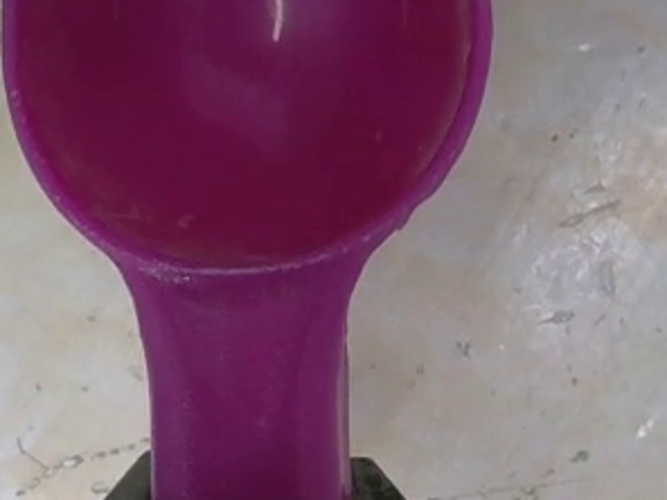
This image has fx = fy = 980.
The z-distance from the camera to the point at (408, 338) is 17.8 centimetres.
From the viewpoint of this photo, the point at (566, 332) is 17.6 centimetres away.
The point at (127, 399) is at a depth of 18.7 centimetres.
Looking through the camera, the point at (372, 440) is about 18.4 centimetres away.
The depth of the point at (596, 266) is 17.2 centimetres.
